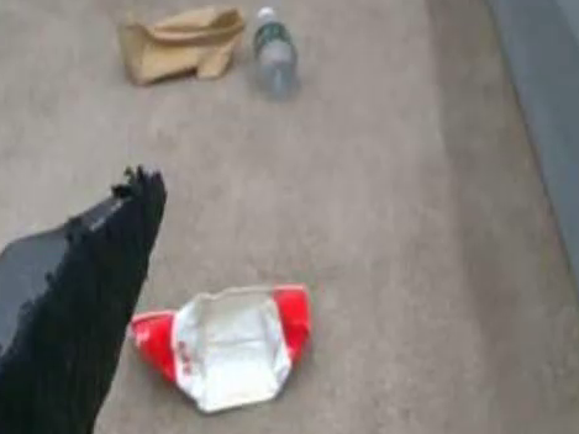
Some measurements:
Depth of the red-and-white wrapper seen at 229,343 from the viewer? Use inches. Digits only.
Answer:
20.7
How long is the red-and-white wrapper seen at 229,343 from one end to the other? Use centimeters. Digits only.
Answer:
13.8
